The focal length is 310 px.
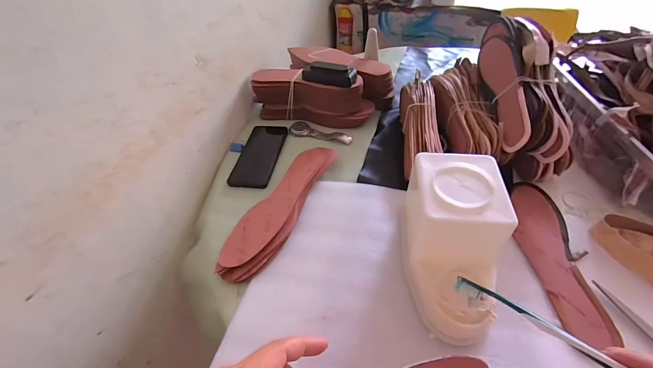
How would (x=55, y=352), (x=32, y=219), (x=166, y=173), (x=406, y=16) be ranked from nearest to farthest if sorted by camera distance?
(x=32, y=219) → (x=55, y=352) → (x=166, y=173) → (x=406, y=16)

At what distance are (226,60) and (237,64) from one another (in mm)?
41

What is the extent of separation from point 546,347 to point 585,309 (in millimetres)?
73

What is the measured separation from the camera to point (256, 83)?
25.71 inches

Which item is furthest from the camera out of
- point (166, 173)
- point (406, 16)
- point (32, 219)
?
point (406, 16)

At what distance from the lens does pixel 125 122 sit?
40.5cm

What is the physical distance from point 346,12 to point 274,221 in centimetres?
89.4

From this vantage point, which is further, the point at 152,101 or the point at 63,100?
the point at 152,101

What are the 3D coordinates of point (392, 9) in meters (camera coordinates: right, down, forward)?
(0.217, -0.573, 1.005)

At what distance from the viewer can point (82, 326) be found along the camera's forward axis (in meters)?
0.400

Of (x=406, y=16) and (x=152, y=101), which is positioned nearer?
(x=152, y=101)

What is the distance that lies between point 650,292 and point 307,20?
1147mm

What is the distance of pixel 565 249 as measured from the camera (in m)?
0.406

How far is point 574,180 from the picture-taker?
501mm

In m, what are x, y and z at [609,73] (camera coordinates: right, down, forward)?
(0.508, -0.199, 0.548)

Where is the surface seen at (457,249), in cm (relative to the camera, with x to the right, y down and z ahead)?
(14.6, 7.3, 34.1)

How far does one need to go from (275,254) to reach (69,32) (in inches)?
13.67

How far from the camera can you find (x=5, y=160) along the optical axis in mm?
292

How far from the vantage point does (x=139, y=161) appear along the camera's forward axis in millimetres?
436

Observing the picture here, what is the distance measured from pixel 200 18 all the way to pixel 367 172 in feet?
1.235

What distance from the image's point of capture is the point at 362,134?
0.623m

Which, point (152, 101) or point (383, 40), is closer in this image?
point (152, 101)

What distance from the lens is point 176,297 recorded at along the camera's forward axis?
54.9cm
